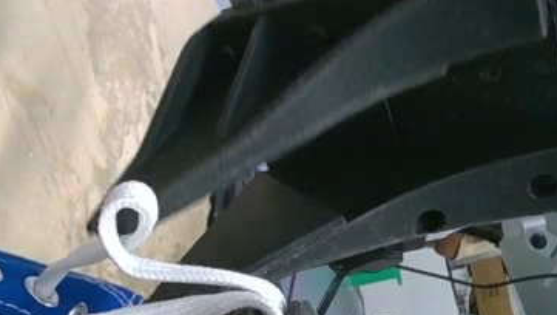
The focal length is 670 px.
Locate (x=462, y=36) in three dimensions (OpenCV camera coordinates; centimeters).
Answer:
(4.5, -2.9, 16.2)

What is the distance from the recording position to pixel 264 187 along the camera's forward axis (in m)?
0.203

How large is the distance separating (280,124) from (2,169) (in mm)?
160

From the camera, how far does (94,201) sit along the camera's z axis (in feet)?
1.115

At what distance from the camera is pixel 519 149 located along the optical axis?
0.177 m

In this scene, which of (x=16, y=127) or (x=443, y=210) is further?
(x=16, y=127)

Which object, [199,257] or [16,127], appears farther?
[16,127]

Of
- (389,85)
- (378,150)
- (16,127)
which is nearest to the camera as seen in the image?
(389,85)

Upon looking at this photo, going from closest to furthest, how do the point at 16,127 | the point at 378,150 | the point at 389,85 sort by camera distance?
the point at 389,85 < the point at 378,150 < the point at 16,127

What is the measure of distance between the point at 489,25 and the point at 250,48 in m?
0.064

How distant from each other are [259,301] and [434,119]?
0.082 meters

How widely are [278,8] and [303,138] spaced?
0.046 metres

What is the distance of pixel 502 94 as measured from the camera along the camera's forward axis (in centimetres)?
17.7

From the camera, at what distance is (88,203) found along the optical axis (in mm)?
332

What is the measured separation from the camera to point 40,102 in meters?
0.315

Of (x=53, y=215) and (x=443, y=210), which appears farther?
(x=53, y=215)

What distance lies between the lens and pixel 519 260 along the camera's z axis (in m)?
0.990

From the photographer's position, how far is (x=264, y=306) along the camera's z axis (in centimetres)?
13.1

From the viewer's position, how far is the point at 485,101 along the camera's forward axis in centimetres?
17.9

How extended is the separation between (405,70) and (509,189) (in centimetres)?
4.9

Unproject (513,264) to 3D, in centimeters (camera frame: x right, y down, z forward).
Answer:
(36.3, 16.6, 99.8)

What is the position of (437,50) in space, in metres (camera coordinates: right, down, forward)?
(0.039, -0.026, 0.163)

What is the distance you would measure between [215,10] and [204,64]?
495 mm
